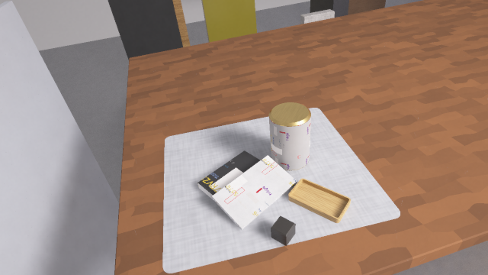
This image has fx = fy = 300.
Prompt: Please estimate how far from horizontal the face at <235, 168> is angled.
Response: around 0°

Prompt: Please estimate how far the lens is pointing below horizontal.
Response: around 37°

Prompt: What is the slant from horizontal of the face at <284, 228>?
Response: around 1°

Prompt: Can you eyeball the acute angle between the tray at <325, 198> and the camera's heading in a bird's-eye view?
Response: around 48°

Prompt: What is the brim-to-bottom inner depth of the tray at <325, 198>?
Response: around 0.9 cm

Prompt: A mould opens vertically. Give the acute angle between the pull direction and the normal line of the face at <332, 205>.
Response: around 0°

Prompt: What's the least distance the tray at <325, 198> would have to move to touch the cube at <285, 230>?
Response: around 5.1 cm

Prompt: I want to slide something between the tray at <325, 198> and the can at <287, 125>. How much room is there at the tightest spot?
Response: around 3.0 cm

